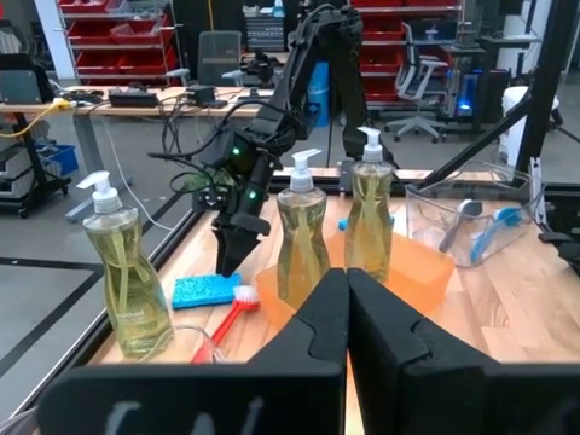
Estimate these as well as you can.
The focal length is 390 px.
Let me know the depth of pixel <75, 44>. 4.665 m.
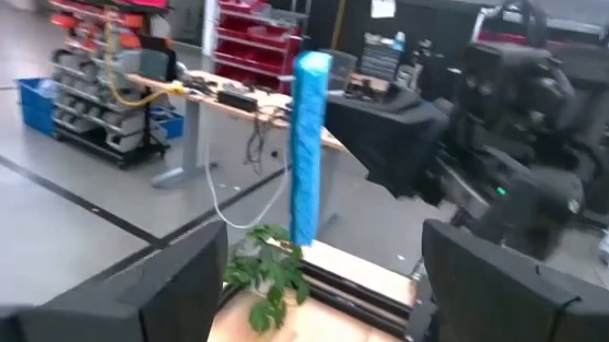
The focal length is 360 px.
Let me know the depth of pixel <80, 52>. 2.754 m.
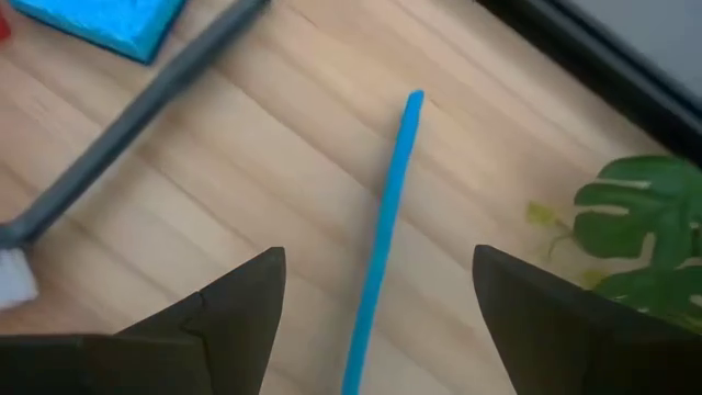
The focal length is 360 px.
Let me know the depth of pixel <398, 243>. 0.169 m.
